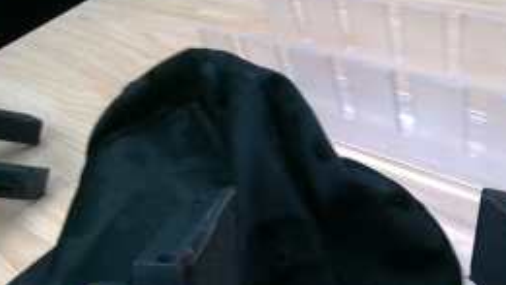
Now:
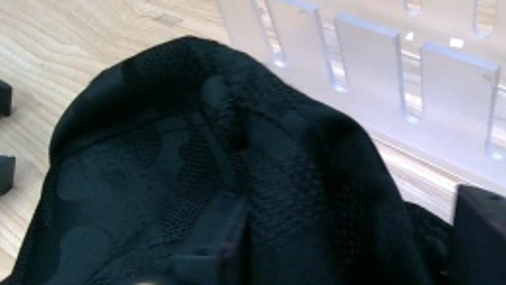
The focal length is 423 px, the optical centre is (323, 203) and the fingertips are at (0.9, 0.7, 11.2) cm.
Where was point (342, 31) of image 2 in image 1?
[295, 62]
